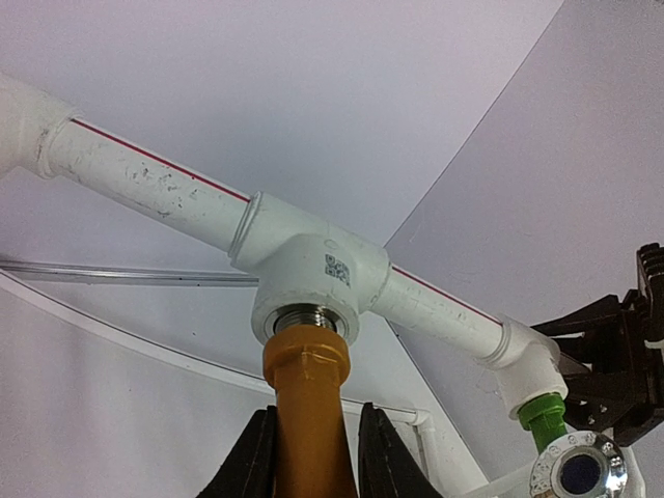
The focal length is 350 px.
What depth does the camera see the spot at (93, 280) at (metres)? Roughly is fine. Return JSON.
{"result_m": 0.49}
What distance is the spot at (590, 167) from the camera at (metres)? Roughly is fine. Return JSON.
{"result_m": 0.52}
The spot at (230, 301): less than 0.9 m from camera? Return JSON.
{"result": true}
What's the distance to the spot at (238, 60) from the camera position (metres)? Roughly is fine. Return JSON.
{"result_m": 0.41}
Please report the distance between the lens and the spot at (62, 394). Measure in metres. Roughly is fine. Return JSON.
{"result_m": 0.33}
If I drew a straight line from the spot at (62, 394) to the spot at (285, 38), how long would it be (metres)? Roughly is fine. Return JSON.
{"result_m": 0.55}
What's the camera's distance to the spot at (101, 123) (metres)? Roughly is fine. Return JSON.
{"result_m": 0.38}
